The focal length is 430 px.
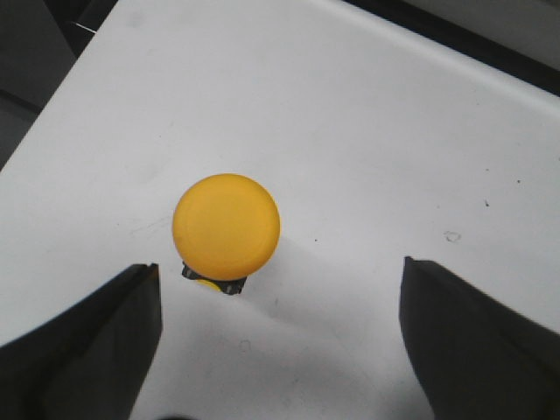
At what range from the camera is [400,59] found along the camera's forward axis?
272mm

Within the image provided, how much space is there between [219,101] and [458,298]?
19.0cm

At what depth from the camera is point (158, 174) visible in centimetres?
23.3

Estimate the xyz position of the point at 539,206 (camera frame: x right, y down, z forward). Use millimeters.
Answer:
(152, 9, 254)

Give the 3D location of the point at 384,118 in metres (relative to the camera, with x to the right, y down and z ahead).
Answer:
(0.062, -0.043, 0.258)

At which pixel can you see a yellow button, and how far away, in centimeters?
[226, 227], 15.2 centimeters

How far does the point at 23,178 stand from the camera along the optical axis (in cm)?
22.3

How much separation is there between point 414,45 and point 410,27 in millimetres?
13

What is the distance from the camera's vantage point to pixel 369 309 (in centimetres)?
22.5

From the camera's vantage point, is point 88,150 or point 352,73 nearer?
point 88,150

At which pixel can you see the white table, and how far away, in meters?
(367, 131), 0.255 meters

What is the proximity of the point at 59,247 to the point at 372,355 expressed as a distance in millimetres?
167

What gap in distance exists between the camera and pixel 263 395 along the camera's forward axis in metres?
0.207

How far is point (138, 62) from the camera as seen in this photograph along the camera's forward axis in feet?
0.821

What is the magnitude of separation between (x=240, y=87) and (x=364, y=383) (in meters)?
0.174

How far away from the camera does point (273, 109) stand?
25.2 cm

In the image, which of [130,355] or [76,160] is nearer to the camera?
[130,355]

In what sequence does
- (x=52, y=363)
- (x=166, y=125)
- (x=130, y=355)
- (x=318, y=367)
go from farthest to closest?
(x=166, y=125)
(x=318, y=367)
(x=130, y=355)
(x=52, y=363)

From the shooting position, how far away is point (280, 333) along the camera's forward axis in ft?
0.711
